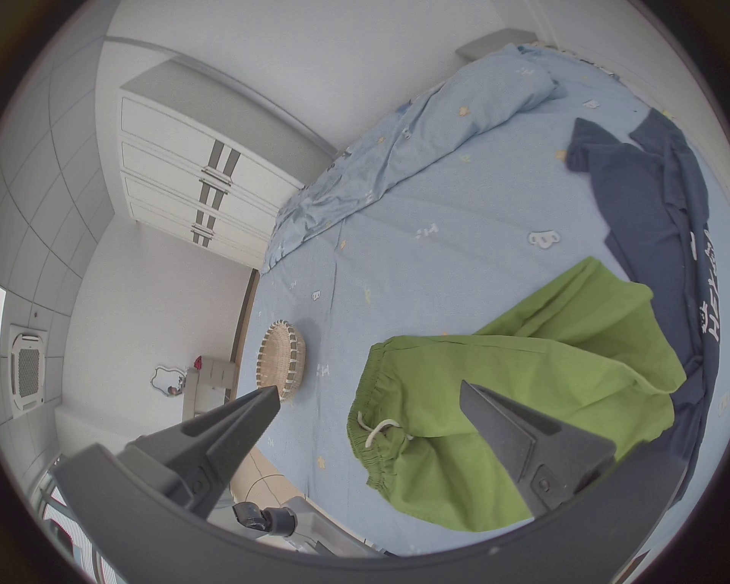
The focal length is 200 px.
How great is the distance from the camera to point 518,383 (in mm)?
176

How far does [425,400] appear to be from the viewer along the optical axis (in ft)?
0.859

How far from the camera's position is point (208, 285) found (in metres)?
2.546

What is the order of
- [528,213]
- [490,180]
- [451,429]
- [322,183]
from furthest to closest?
[322,183], [490,180], [528,213], [451,429]

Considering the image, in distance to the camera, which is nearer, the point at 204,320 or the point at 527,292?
the point at 527,292

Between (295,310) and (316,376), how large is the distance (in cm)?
30.0

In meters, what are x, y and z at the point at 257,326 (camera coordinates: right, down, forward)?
(-0.591, 0.186, 1.010)

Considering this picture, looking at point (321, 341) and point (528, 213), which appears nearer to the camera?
point (528, 213)

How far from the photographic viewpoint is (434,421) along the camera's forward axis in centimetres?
23.3

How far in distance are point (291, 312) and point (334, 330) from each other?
30.6cm

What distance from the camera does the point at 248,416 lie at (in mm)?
60

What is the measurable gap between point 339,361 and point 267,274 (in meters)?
0.946

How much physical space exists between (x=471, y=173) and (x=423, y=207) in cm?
13.7

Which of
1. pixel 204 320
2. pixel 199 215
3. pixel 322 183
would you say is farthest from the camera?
pixel 204 320

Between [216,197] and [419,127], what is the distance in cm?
153.9

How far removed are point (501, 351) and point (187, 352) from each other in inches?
137.55

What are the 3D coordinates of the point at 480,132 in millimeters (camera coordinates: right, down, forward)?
(295, -403, 364)

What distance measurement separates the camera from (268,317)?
3.019ft

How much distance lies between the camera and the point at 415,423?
0.822 ft

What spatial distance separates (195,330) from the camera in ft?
7.649

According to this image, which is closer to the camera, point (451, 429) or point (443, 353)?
point (451, 429)

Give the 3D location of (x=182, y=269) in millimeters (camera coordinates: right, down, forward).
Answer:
(-2694, -344, 2261)

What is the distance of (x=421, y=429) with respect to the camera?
0.243 metres
